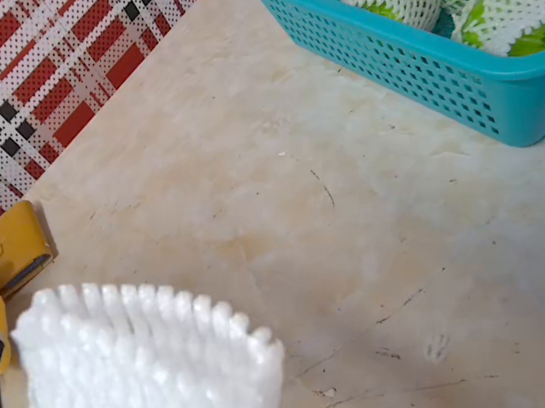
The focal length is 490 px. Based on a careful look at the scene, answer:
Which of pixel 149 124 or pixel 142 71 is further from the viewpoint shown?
pixel 142 71

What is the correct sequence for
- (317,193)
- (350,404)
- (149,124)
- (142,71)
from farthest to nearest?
(142,71), (149,124), (317,193), (350,404)

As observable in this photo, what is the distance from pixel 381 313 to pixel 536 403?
3.93 inches

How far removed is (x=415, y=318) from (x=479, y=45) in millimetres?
176

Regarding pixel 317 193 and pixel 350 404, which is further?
pixel 317 193

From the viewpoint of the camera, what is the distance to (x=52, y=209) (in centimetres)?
57.8

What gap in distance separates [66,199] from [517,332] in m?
0.489

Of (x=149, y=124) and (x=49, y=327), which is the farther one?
(x=149, y=124)

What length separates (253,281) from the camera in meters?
0.401

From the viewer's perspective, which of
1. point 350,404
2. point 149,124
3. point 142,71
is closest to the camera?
point 350,404

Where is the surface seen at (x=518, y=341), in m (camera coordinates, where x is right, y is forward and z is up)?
(0.143, 0.305, -0.078)

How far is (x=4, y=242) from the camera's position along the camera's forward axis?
1.770 feet

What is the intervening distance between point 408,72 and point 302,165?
11.1 centimetres

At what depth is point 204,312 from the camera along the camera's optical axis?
0.349 ft

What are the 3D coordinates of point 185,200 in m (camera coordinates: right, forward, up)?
(-0.090, 0.491, 0.002)

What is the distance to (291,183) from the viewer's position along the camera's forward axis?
450mm

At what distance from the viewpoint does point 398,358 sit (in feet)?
1.062

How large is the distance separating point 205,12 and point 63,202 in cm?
31.2

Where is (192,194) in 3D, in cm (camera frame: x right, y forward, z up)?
(-8.3, 49.3, 0.7)

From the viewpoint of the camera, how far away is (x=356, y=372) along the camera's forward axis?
0.327 m

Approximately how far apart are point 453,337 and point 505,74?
146 mm

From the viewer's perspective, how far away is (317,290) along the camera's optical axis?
375 millimetres

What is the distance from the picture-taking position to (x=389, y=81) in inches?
17.54
